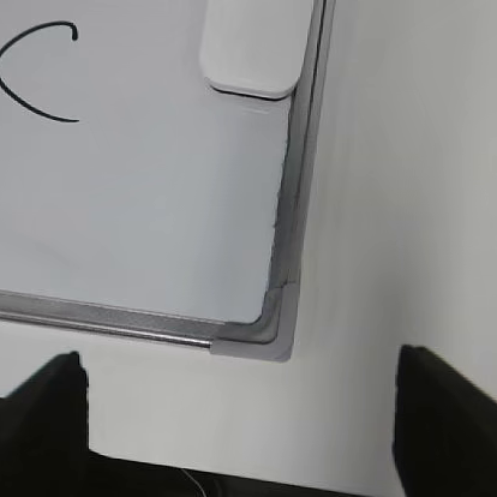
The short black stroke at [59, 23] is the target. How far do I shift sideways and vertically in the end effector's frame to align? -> Shift 11.1cm to the left and 5.7cm up.
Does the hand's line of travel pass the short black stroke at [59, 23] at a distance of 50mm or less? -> No
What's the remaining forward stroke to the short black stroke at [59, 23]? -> About 32.1cm, forward only.
